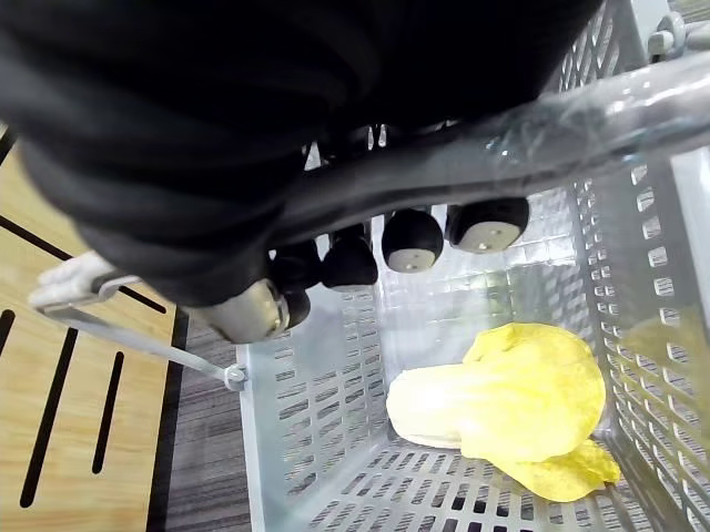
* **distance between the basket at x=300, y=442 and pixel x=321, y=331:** 86 millimeters
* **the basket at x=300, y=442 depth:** 249 millimeters
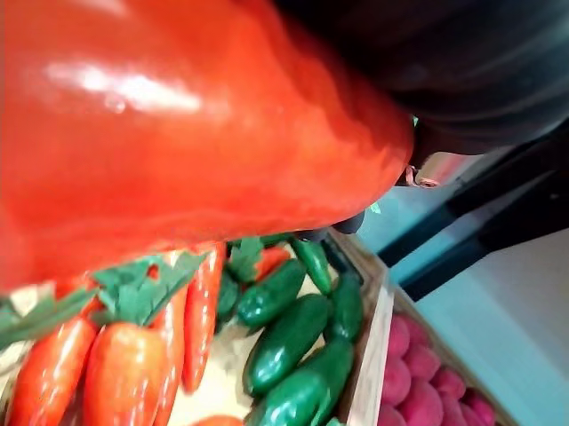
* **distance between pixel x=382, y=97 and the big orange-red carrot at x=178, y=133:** 51 millimeters
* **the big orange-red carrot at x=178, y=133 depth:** 43 millimeters
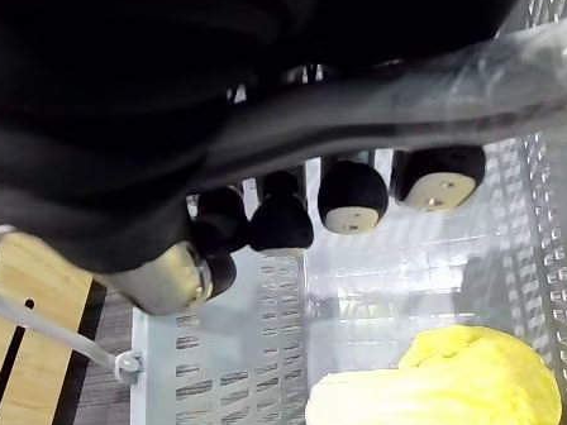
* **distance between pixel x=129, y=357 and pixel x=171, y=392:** 34 millimeters
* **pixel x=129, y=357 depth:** 210 millimeters
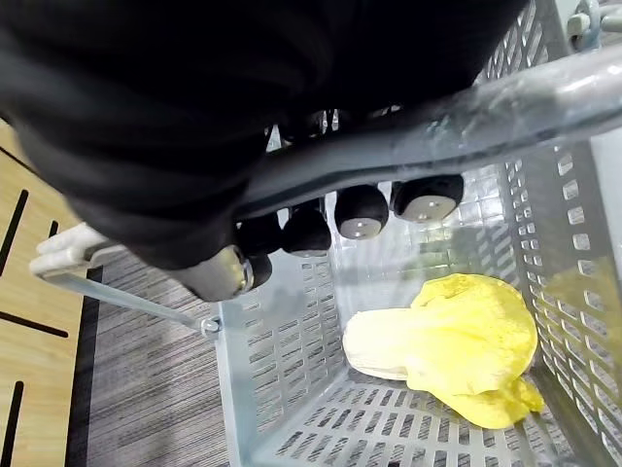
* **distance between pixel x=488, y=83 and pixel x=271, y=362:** 244 millimeters
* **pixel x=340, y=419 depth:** 255 millimeters
